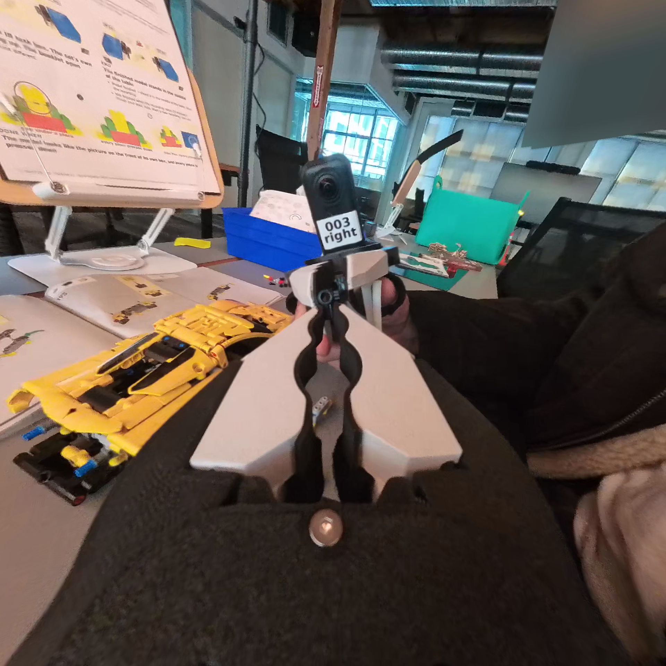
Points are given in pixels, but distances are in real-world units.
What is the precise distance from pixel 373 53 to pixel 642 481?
20.071 ft

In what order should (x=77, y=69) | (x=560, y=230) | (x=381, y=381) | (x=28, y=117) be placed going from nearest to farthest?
(x=381, y=381)
(x=28, y=117)
(x=77, y=69)
(x=560, y=230)

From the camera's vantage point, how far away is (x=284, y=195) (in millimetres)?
711

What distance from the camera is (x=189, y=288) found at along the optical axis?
1.509 feet

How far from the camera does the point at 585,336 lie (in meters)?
0.280

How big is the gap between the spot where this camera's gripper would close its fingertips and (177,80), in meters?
0.556

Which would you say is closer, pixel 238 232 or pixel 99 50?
pixel 99 50

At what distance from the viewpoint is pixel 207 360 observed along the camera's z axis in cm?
22.2

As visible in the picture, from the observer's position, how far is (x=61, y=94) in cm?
33.2

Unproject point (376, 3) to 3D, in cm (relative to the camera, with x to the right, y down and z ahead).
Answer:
(46.0, -350.6, 297.7)

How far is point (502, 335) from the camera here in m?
0.281

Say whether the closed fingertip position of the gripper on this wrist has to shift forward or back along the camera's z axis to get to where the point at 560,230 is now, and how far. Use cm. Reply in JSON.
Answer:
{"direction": "forward", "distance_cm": 97.3}

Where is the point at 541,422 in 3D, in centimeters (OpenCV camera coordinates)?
(22.0, 9.4, 29.5)

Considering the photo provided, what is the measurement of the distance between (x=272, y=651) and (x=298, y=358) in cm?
6.7

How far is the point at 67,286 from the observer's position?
0.346 m

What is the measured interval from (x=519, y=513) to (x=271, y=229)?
61.6cm

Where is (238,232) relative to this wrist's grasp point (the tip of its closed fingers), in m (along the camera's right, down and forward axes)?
(-0.214, -0.212, 0.478)

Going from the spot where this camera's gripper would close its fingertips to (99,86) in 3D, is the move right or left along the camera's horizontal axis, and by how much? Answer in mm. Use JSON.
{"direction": "left", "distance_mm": 304}

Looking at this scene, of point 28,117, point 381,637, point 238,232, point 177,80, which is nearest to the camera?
point 381,637

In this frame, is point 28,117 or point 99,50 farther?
point 99,50

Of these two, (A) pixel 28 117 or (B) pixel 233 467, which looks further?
(A) pixel 28 117

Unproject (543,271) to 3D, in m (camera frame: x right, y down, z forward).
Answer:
(0.846, -0.246, 1.123)

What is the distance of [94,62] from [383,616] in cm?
59.3

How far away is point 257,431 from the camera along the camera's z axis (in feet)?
0.234

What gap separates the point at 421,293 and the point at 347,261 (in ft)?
0.574

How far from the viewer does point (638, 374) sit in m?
0.232

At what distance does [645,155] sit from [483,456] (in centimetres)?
782.8
